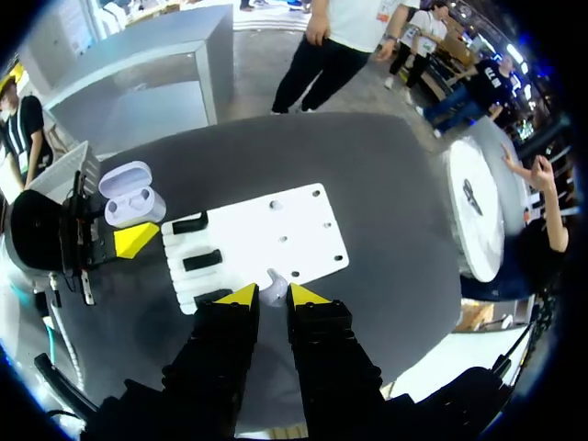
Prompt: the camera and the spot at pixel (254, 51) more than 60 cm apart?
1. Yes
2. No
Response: 1.

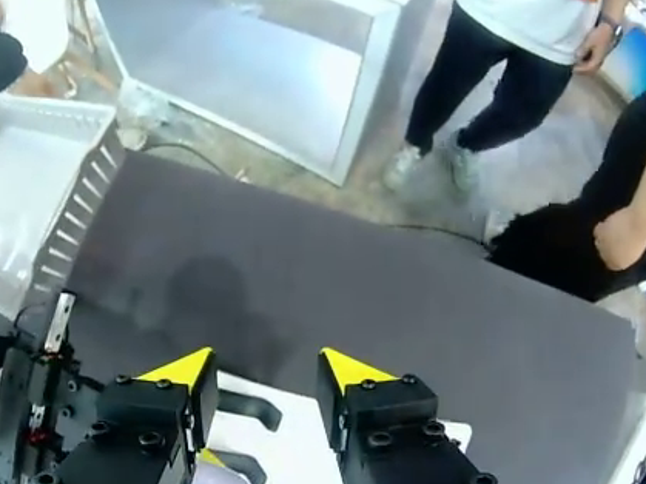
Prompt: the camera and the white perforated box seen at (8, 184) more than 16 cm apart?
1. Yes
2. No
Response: 1.

